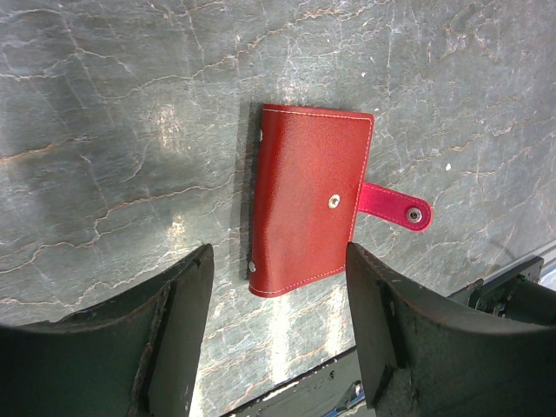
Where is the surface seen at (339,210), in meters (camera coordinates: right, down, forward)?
(0.034, 0.001, 0.207)

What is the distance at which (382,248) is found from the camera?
10.78 inches

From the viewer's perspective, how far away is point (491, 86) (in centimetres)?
29.5

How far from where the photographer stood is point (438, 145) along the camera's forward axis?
0.275 meters

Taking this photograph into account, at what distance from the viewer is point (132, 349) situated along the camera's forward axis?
0.228 feet

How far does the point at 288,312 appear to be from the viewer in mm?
233

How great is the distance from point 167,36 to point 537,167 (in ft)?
1.478

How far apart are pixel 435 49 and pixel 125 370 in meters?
0.264

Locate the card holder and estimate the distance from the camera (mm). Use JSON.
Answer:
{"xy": [308, 200], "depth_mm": 189}

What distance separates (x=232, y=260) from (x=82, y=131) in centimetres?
9.8

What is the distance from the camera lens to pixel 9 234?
0.129m

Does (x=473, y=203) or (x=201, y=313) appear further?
(x=473, y=203)

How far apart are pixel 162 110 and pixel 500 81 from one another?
0.300 metres

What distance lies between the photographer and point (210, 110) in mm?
160

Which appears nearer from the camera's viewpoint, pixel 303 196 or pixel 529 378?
pixel 529 378

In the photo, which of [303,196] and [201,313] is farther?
[303,196]

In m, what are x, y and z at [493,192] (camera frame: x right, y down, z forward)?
(0.227, -0.018, 0.363)

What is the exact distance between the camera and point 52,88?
0.404ft
